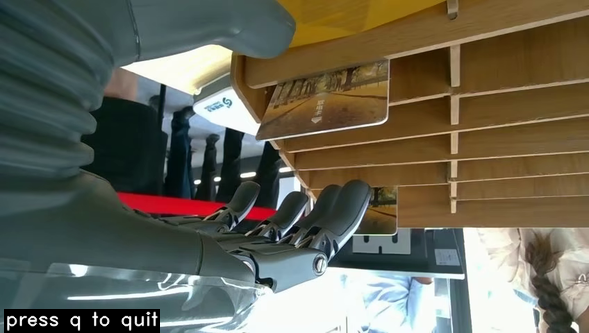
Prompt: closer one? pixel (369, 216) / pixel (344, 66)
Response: Pixel (344, 66)

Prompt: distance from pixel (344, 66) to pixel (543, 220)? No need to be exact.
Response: About 23 cm

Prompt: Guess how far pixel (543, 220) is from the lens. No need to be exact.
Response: About 26 cm

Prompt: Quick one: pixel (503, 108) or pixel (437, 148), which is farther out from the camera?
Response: Pixel (437, 148)

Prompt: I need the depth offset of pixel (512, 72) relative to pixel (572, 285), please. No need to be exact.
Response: About -65 cm

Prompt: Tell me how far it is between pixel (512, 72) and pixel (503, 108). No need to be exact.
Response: About 3 cm

